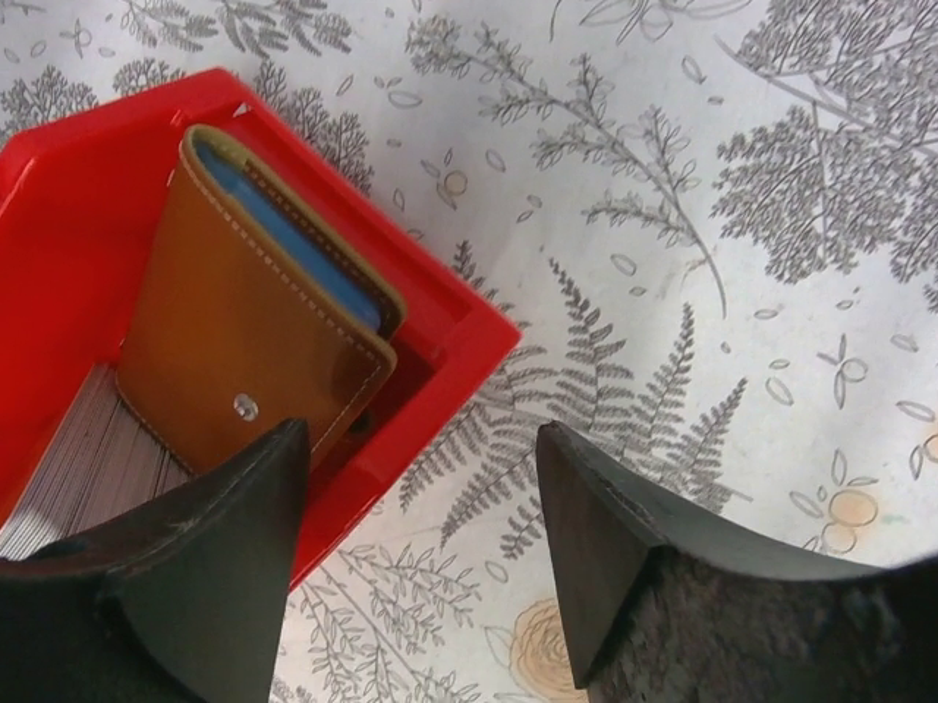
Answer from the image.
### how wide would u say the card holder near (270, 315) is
Roughly 7.1 centimeters

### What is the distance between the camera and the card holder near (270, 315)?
Roughly 15.4 centimeters

